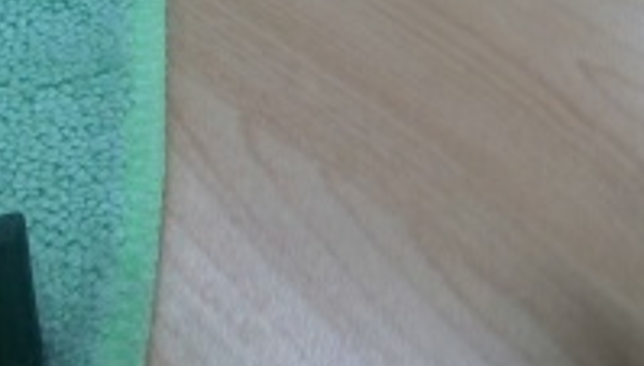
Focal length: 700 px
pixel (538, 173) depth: 11.9 cm
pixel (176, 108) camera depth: 11.6 cm
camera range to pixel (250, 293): 10.4 cm
